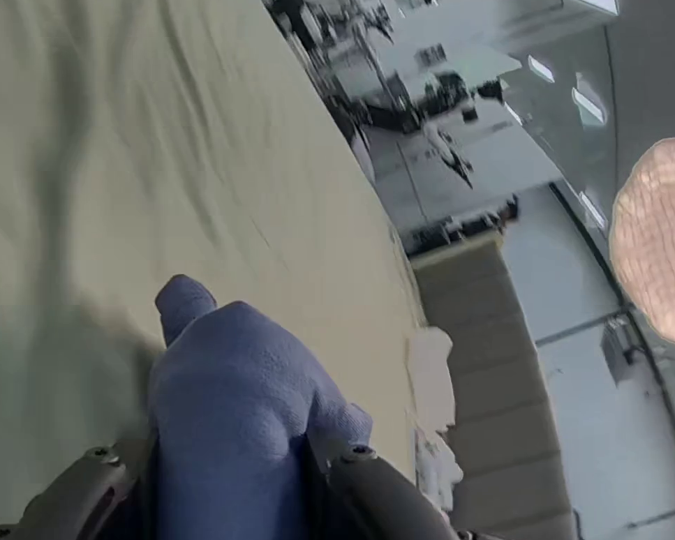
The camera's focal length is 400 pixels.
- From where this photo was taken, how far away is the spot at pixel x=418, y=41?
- 545.0 cm.
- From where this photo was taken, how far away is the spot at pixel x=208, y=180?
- 29.8 cm.
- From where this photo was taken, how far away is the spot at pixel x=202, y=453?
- 8.4 cm.
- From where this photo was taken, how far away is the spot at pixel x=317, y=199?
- 59.4 cm.
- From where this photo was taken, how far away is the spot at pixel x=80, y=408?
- 13.5 cm.
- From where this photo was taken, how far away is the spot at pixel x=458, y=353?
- 127.1 cm.
